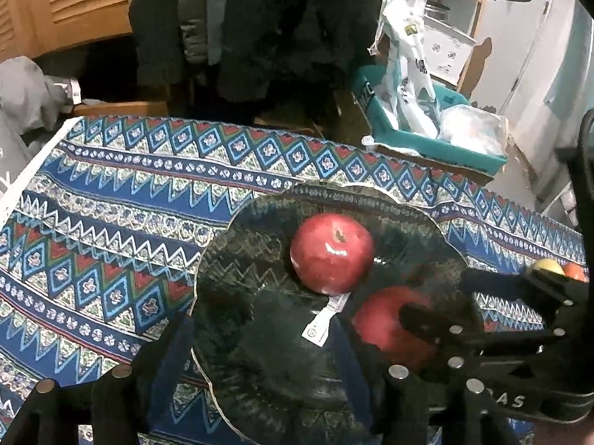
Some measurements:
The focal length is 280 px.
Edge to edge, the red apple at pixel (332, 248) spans 6.4 centimetres.
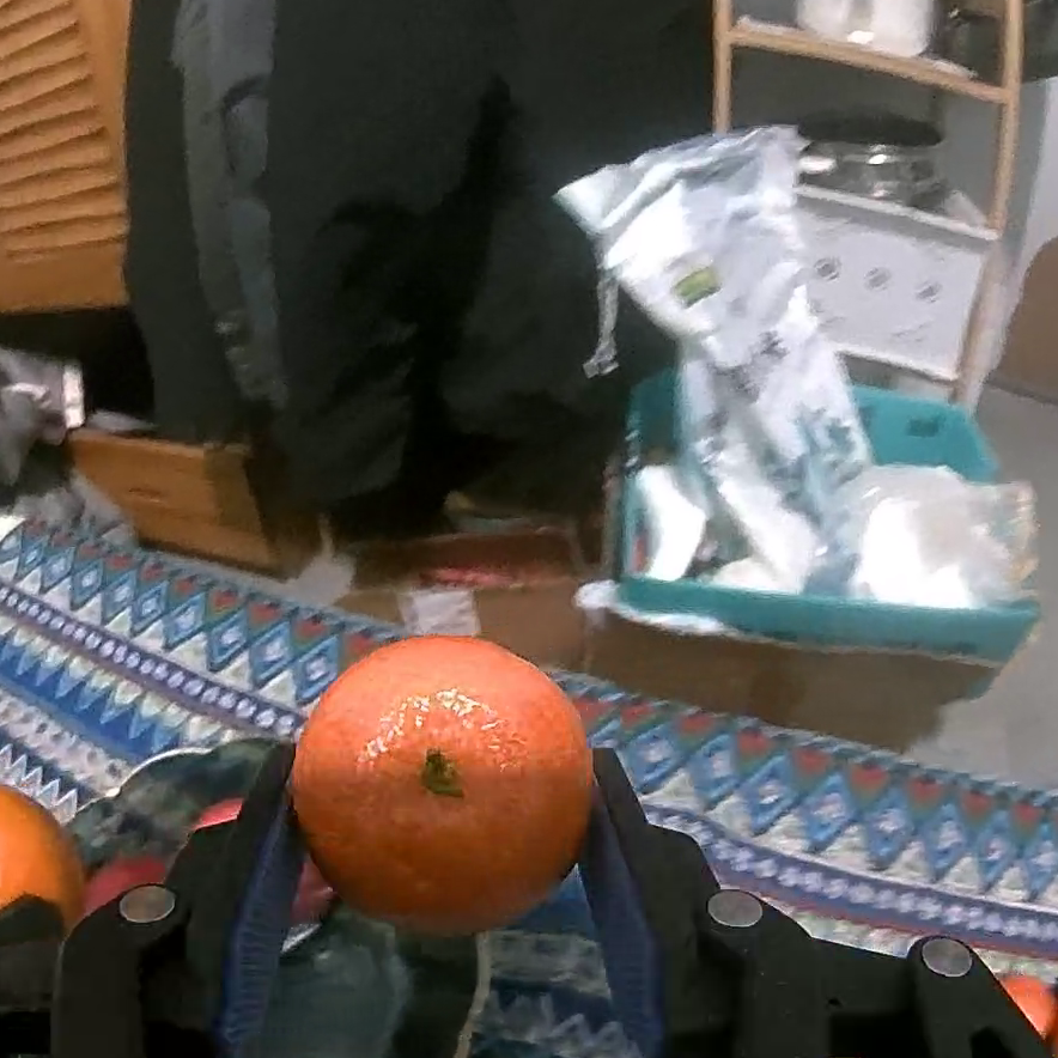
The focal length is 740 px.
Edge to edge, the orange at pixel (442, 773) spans 4.0 centimetres.
